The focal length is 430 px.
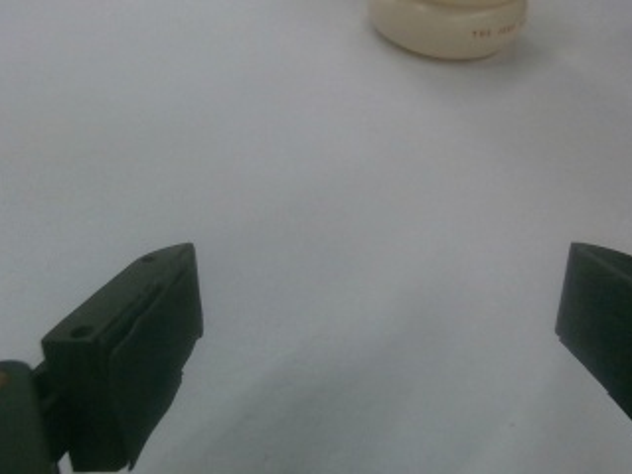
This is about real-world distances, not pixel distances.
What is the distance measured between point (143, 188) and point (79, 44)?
0.138 m

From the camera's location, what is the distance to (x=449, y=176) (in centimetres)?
19.7

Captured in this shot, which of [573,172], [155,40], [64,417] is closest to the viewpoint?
[64,417]

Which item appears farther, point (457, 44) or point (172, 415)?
point (457, 44)

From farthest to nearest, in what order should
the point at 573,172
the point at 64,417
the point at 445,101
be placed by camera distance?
the point at 445,101 > the point at 573,172 > the point at 64,417

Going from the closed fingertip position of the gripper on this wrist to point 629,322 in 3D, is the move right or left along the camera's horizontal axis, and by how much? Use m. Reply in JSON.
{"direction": "right", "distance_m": 0.040}

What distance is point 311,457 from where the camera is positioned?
121 mm

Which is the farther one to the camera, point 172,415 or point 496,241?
point 496,241

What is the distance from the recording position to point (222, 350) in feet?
0.462

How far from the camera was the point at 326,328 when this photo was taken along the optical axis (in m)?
0.147

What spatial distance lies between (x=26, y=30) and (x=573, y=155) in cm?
32.5

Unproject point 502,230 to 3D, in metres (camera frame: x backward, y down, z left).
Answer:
(-0.176, -0.003, -0.079)

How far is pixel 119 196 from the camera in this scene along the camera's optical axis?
0.184 metres

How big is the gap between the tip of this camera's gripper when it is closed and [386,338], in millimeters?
43

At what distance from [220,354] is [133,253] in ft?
0.182

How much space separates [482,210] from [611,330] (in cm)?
11.3

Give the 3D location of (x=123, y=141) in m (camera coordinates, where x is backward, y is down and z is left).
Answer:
(-0.207, -0.045, 0.091)

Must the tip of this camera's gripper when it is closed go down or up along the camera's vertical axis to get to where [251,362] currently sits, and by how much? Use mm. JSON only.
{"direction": "down", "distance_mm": 33}

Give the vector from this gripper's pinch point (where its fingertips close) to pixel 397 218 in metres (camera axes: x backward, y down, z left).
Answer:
(-0.067, -0.015, -0.020)

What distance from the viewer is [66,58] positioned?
9.93 inches

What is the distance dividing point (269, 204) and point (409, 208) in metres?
0.060

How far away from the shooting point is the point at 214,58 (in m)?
0.257

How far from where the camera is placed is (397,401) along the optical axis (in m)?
0.131

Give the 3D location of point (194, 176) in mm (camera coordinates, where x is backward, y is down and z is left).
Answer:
(-193, -27, 54)

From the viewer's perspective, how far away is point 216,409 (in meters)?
0.129

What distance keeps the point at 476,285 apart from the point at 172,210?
12.5 cm

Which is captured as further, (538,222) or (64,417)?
(538,222)
